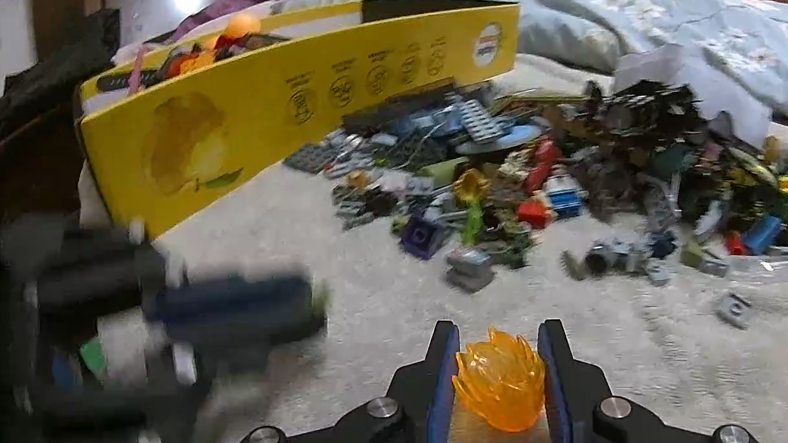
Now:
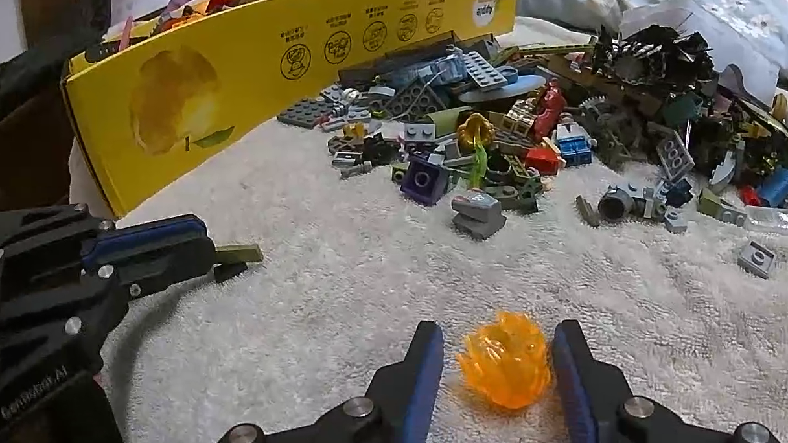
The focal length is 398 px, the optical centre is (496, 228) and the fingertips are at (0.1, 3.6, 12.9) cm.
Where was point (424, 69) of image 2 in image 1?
[424, 119]
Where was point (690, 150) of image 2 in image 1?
[678, 200]
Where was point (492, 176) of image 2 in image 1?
[485, 232]
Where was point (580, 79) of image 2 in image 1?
[574, 130]
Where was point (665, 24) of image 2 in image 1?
[654, 78]
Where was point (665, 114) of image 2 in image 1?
[654, 165]
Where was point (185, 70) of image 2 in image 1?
[195, 115]
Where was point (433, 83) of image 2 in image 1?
[432, 134]
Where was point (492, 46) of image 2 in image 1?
[490, 93]
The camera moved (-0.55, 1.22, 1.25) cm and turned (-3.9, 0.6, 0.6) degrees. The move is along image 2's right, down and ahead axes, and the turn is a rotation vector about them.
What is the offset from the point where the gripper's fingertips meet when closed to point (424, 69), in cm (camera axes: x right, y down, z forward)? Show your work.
In image 1: (424, 119)
Lens distortion: too large to triangulate
Depth by eye: about 23.9 cm
Right of the camera: about -4.6 cm
Down from the camera: about -10.2 cm
From the fingertips = (right, down, depth) - fingertips = (-4.6, -10.2, 23.9) - (0.1, 3.6, 12.9) = (-4.7, -13.8, 11.0) cm
If I closed now, would that point be between the fingertips? no
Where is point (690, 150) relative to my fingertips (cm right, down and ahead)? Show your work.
In image 1: (678, 200)
Lens distortion: too large to triangulate
Depth by eye: about 20.2 cm
Right of the camera: about 10.9 cm
Down from the camera: about -4.4 cm
From the fingertips = (right, down, depth) - fingertips = (10.9, -4.4, 20.2) - (0.1, 3.6, 12.9) = (10.8, -8.0, 7.3) cm
If I closed now, would that point be between the fingertips? no
